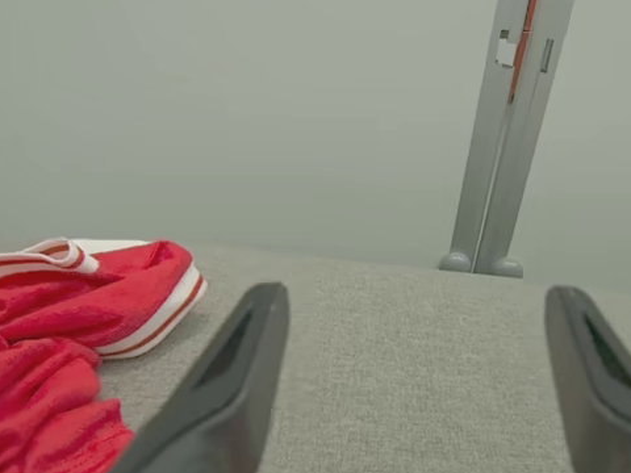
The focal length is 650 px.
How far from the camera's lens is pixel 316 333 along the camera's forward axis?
365 millimetres

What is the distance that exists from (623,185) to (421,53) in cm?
28.3

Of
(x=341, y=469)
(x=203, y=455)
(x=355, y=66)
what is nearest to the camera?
(x=203, y=455)

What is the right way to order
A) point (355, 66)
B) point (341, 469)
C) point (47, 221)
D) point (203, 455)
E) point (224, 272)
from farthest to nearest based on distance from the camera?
point (47, 221) → point (355, 66) → point (224, 272) → point (341, 469) → point (203, 455)

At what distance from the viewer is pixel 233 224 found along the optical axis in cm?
78.3

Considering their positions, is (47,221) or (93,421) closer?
(93,421)

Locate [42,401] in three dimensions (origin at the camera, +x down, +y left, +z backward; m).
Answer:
(0.067, 0.109, -0.267)

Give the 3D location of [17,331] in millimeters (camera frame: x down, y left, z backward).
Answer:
(43, 132, -300)

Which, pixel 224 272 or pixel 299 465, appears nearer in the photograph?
pixel 299 465

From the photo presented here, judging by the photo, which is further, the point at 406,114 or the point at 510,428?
the point at 406,114

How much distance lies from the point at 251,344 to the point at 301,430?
210 mm

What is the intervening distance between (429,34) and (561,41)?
0.462ft

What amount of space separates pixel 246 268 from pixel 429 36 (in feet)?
1.22

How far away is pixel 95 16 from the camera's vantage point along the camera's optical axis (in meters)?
0.70

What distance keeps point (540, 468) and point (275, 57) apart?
0.54 meters

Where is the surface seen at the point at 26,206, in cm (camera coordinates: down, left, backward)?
(-3.3, 33.5, -79.6)

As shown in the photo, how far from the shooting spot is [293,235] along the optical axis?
2.564ft

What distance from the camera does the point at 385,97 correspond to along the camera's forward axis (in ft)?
2.31

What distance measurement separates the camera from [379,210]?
29.95 inches

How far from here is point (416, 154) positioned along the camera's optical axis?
0.73 meters

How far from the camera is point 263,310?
0.10m

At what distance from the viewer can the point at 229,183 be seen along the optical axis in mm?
763

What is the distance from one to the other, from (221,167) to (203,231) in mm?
86
